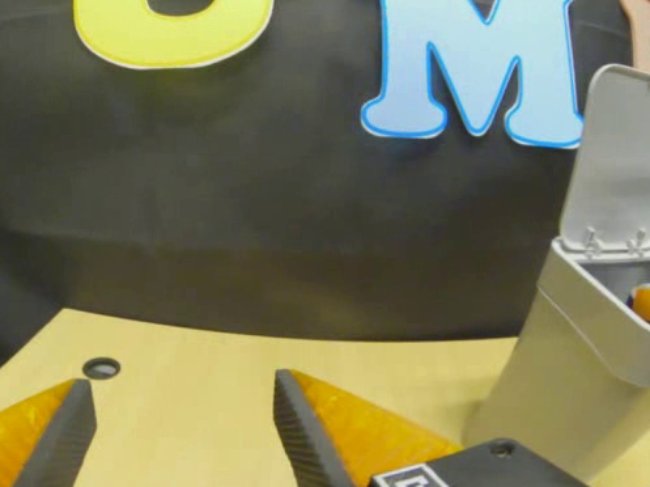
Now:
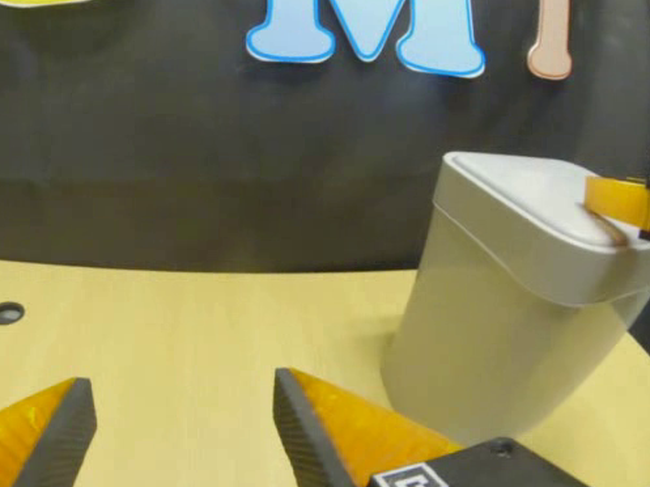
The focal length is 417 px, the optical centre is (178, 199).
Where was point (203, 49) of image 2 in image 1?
[314, 117]
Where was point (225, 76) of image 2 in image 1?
[337, 148]
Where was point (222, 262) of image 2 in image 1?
[323, 331]
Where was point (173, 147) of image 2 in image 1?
[285, 217]
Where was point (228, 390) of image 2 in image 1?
hidden
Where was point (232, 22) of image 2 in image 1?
[343, 91]
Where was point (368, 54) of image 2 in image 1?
[478, 128]
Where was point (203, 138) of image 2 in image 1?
[316, 209]
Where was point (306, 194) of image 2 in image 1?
[412, 267]
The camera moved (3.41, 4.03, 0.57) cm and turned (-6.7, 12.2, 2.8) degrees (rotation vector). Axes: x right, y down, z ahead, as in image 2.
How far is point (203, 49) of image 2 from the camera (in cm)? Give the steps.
Same point in image 1: (314, 117)
Lens distortion: too large to triangulate
Estimated depth ≈ 53.8 cm
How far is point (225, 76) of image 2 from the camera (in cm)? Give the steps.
Same point in image 1: (337, 148)
Lens distortion: too large to triangulate
Estimated depth ≈ 55.0 cm
